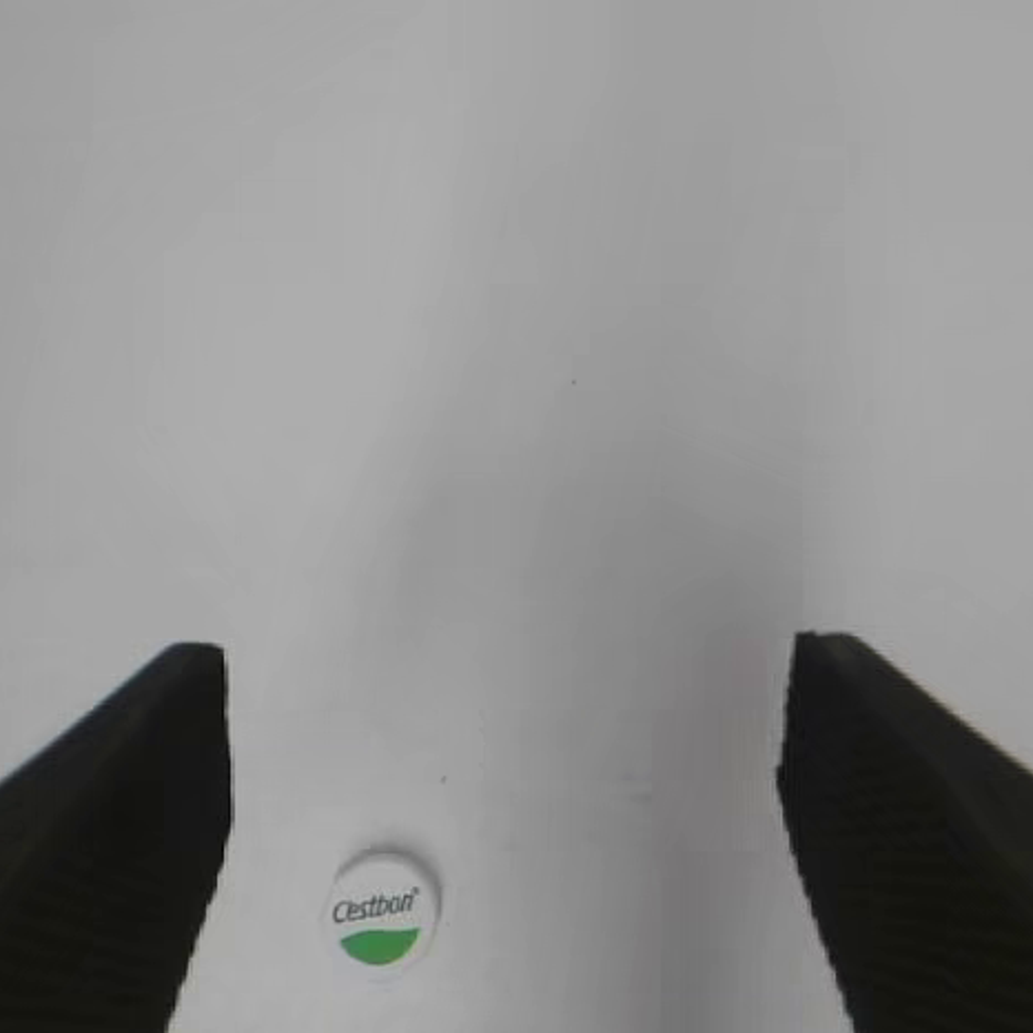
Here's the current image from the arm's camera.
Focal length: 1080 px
Could you tell me the width of the cap located at x=382, y=905 in cm? No need to be exact. Say it as you would aloud.
Answer:
Three centimetres
Please tell me the depth of the cap located at x=382, y=905 as seen from the camera. [cm] No need to be exact. Say it as you would aloud.
Answer:
Thirty centimetres
